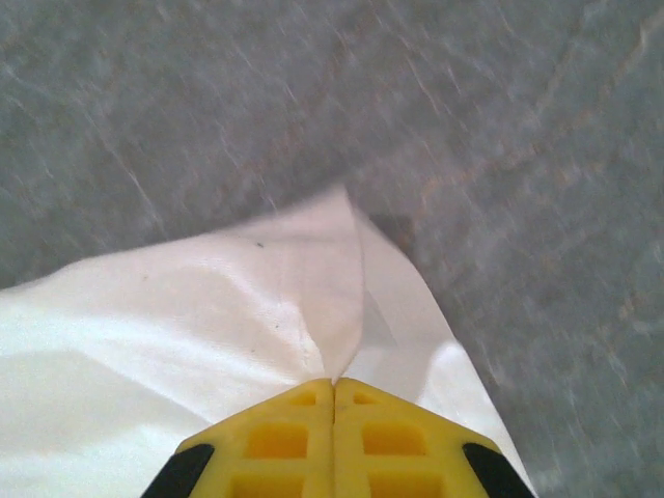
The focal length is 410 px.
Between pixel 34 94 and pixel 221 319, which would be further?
pixel 34 94

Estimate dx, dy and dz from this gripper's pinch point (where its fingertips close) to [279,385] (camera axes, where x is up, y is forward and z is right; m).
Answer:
(-0.020, 0.065, -0.023)

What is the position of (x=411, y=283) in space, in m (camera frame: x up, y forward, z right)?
(-0.015, 0.164, 0.030)

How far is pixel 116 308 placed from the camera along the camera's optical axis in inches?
6.55

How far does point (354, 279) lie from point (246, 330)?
47 millimetres

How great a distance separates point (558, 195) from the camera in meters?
0.159

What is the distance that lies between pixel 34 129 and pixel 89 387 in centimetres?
11.9

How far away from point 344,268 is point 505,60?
10.5 centimetres

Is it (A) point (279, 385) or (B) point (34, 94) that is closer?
(A) point (279, 385)

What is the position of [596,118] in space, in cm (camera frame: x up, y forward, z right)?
(5.0, 15.7, 10.2)

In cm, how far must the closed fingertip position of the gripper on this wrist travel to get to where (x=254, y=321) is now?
7.5

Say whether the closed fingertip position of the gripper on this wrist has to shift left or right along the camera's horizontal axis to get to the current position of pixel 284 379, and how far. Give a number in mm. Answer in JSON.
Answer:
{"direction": "left", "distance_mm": 20}

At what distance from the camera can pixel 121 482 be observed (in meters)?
0.173

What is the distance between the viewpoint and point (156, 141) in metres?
0.176

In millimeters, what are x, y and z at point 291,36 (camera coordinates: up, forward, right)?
(88, 169, -19)

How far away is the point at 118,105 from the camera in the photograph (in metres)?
0.178

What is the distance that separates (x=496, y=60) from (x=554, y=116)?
0.105ft

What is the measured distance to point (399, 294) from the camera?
164 mm

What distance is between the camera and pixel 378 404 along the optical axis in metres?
0.077

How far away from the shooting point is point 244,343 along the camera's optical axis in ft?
0.525

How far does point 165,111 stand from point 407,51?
106 millimetres

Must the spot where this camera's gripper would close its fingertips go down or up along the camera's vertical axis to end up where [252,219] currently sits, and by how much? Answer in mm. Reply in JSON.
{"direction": "up", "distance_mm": 46}

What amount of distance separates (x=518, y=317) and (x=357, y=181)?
3.34 inches

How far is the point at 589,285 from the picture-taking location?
15.8 cm

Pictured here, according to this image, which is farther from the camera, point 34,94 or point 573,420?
point 34,94
